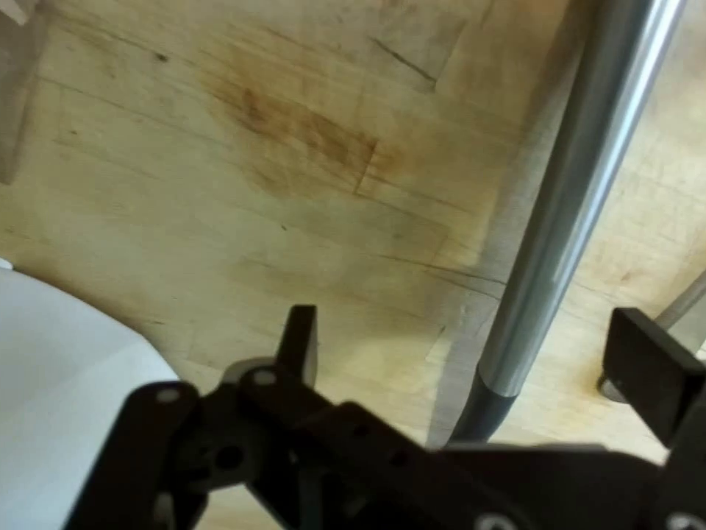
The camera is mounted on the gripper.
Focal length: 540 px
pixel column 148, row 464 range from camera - 9 centimeters
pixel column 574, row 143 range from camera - 17 centimeters
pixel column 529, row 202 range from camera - 20 centimeters
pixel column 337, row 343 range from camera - 25 centimeters
